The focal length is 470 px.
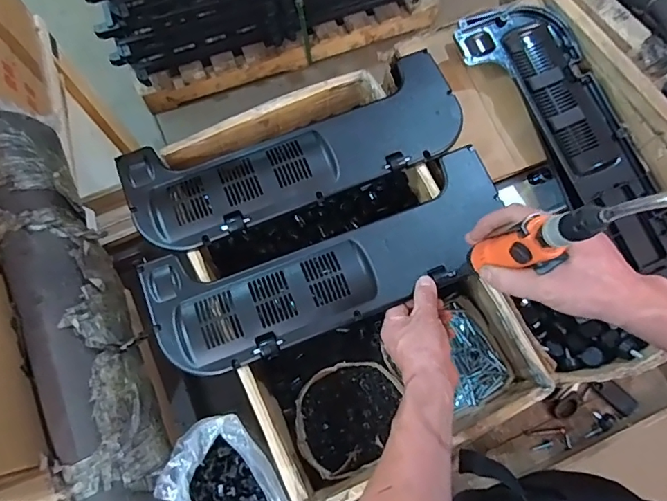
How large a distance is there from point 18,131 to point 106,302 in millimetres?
294

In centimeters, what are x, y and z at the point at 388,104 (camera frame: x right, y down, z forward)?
(8.0, -21.2, 68.1)

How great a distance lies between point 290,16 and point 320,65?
31.3 cm

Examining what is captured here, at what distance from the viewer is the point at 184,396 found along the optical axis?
2.645ft

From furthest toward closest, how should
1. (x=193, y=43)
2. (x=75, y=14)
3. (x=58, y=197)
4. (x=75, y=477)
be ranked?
(x=75, y=14) > (x=193, y=43) > (x=58, y=197) > (x=75, y=477)

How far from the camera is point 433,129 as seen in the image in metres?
0.66

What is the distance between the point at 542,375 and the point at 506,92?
43.6 centimetres

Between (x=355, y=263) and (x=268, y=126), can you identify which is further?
(x=268, y=126)

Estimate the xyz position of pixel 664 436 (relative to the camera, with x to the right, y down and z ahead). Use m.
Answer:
(0.513, 0.289, 0.727)

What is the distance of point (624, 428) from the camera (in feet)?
2.44

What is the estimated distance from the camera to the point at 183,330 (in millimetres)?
581

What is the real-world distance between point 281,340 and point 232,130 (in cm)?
30.9

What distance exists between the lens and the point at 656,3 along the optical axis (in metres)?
0.75

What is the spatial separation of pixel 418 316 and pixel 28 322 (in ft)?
1.61

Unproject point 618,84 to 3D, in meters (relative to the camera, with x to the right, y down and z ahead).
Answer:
(0.439, -0.256, 0.721)

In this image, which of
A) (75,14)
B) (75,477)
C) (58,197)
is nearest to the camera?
(75,477)

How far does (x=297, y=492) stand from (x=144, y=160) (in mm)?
472

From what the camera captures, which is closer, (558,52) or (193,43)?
(558,52)

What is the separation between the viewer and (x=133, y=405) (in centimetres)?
58.4

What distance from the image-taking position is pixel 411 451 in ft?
1.44

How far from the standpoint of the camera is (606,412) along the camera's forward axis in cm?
76.6

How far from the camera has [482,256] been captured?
472mm

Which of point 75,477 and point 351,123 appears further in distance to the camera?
point 351,123
